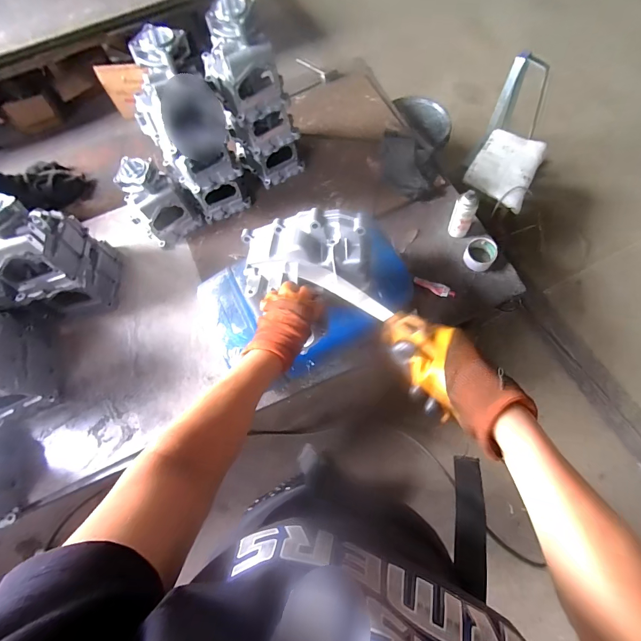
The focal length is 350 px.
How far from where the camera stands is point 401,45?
1.906 meters

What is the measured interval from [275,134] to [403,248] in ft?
1.632

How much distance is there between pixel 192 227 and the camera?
1.137 meters

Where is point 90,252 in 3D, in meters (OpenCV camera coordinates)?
(-0.629, -0.184, 0.999)

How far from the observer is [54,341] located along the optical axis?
1029mm

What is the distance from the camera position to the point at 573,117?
1.675 meters

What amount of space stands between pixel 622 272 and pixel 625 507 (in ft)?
3.432

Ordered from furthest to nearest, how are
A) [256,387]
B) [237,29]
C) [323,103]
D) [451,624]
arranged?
1. [323,103]
2. [237,29]
3. [256,387]
4. [451,624]

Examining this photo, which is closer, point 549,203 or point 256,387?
point 256,387

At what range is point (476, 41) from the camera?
1819 millimetres

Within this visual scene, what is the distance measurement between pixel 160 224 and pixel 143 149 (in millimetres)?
399

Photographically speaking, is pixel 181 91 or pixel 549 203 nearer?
pixel 181 91

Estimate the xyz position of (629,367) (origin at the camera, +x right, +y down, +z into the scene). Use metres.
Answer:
(1.470, 0.225, 1.546)

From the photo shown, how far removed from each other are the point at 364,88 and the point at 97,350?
122.9 cm

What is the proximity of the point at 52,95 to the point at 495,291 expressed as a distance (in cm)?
239.8

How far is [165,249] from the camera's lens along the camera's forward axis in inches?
44.40

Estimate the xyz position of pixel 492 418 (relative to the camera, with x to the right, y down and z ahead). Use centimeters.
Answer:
(14.5, 8.2, 27.8)

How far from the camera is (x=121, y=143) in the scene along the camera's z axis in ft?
4.239

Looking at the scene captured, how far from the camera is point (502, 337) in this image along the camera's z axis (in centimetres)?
140.8

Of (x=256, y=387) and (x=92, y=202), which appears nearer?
(x=256, y=387)

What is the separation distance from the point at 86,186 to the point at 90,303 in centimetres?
50.3

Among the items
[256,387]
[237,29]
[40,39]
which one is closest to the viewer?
[256,387]

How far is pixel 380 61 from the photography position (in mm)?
1946
